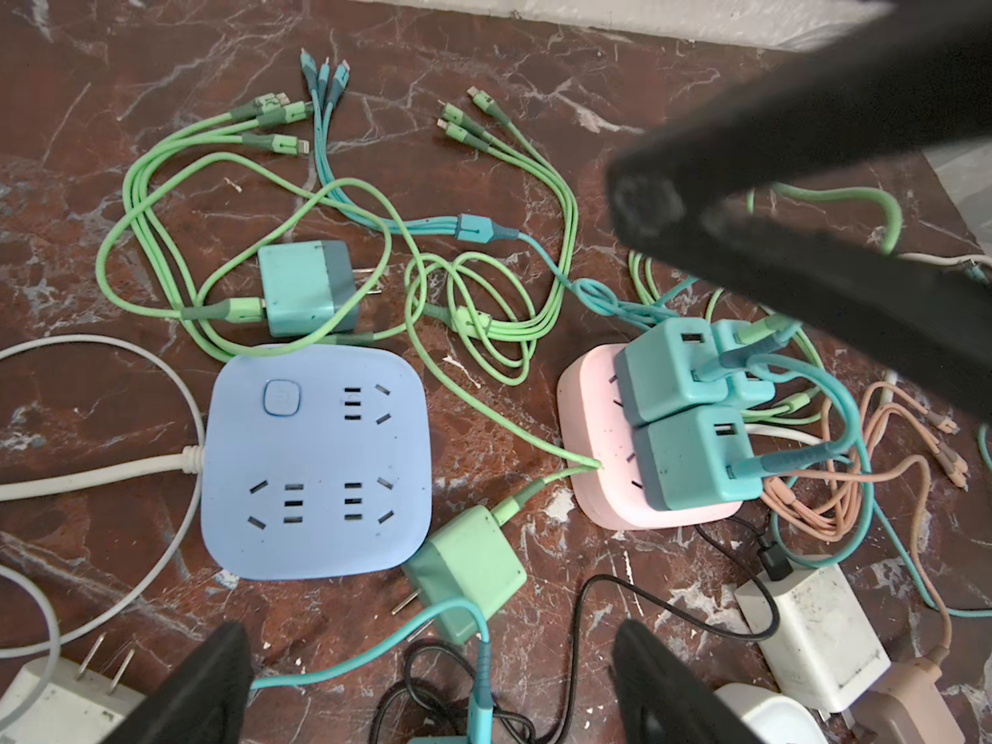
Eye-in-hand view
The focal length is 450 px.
(1) Operator question: how far should I jog the arm left/right and up/down to center on the teal plug @ <305, 287>?
Solution: left: 6.1 centimetres; up: 3.2 centimetres
(2) Which way is the green plug @ <466, 569>, left or right of the gripper jaws?
Solution: right
(3) Relative to the gripper, how far over to the left or right is the blue socket @ <314, 465>?
Solution: left: 5.0 centimetres
(4) Is the separation between the pink socket @ <590, 439> and the tool tip below 30 centimetres?
Solution: yes
(5) What's the forward offset of the green plug @ <466, 569> from the fingertips along the tool axis?
Solution: 8.6 centimetres
